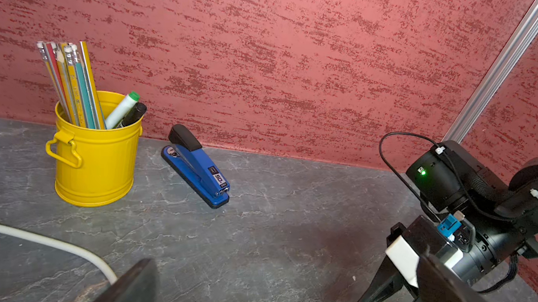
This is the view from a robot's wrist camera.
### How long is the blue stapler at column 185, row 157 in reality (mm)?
Looks like 146 mm.

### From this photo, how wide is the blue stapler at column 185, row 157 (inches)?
Maybe 2.3 in.

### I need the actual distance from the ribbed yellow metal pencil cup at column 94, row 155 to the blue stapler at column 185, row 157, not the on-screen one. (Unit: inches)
About 5.6 in apart.

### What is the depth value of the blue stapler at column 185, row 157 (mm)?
Around 442 mm.

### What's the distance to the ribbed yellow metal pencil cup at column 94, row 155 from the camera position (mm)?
The ribbed yellow metal pencil cup at column 94, row 155 sits about 317 mm away.

